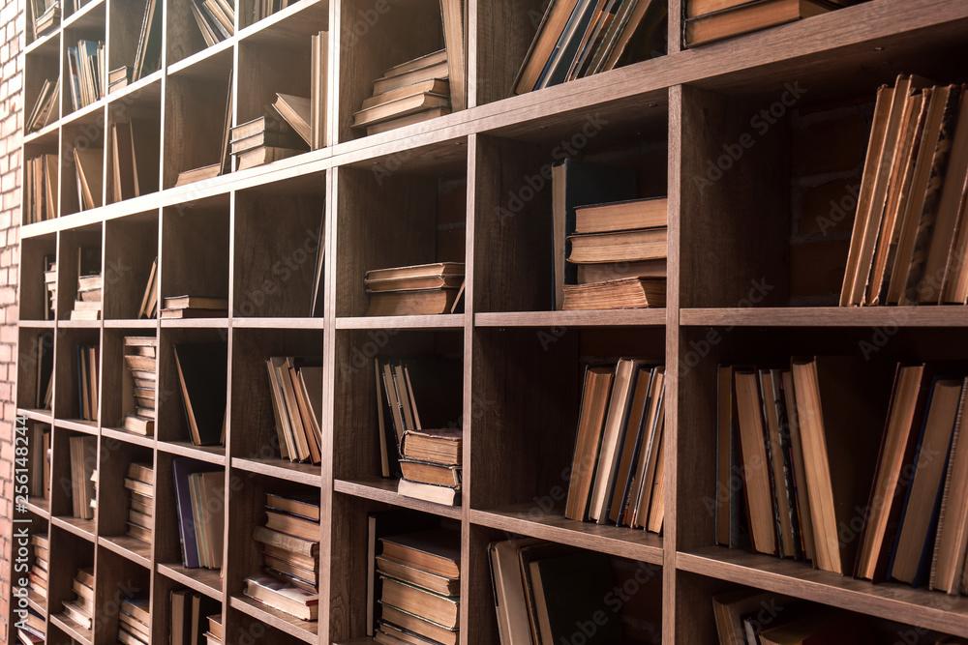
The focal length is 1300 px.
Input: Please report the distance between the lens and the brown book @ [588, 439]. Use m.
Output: 1.780 m
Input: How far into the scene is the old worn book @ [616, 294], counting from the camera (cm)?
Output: 171.6 cm
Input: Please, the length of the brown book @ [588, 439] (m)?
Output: 0.210 m
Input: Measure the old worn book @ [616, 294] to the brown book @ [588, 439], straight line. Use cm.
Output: 21.0 cm
